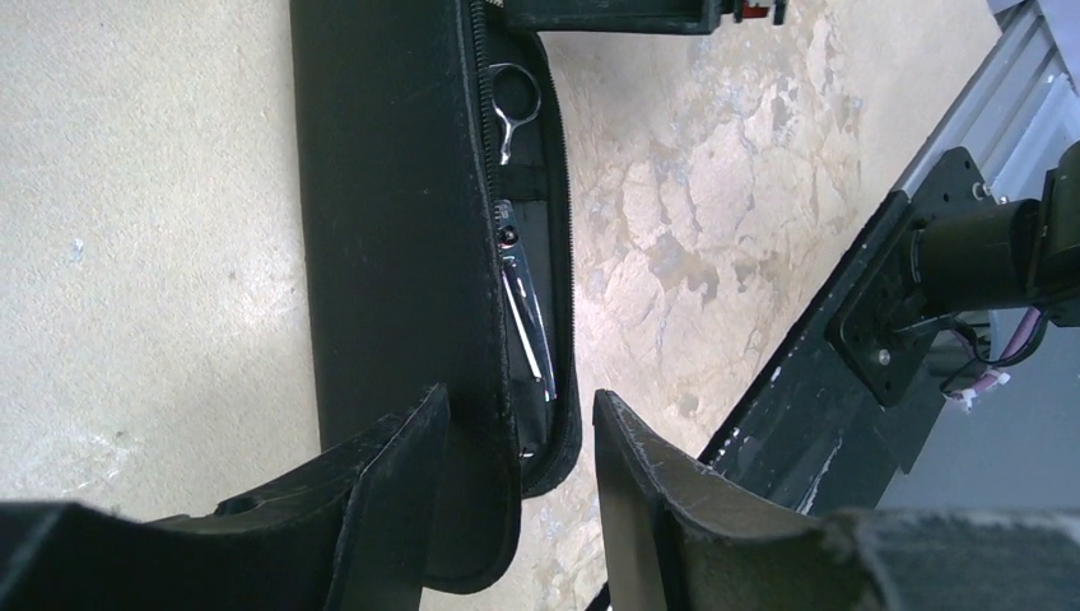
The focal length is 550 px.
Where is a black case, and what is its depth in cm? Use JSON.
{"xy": [403, 177], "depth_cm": 16.2}
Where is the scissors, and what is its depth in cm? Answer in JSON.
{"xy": [511, 121], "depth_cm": 23.2}
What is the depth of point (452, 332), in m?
0.152
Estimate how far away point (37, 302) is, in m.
0.168
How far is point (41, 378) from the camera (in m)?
0.167
